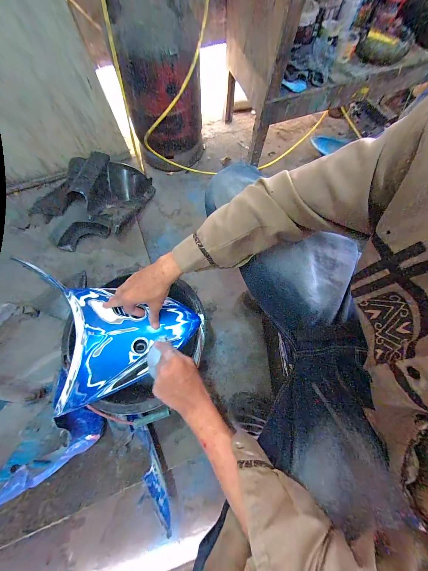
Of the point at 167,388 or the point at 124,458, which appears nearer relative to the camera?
the point at 167,388

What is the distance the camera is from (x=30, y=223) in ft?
2.957

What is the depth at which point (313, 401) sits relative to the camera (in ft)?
1.234

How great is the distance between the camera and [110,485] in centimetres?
59.8

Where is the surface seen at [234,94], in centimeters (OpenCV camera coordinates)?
(10.6, -100.5, 109.8)

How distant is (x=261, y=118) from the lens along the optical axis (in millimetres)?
754

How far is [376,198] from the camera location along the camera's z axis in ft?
0.762

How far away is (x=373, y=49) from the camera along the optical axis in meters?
0.764

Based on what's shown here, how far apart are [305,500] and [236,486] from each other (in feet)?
0.278

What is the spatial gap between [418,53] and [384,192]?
118.0 cm

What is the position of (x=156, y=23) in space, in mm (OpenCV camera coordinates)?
(-185, -843, 670)

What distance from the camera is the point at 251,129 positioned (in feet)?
3.452

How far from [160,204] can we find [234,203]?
24.78 inches

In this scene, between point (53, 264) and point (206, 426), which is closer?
point (206, 426)

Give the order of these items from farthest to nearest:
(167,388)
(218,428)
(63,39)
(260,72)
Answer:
(260,72) → (63,39) → (167,388) → (218,428)

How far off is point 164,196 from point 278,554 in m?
0.971

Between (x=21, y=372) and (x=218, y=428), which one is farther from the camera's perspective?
(x=21, y=372)

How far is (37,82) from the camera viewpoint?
2.275 ft

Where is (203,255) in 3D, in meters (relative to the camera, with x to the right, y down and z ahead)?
(-0.018, -0.053, 0.364)

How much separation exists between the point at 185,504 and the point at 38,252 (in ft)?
3.290

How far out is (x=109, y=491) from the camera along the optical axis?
59.7cm

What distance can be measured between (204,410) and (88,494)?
0.570m

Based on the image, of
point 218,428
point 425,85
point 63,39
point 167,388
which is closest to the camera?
point 218,428
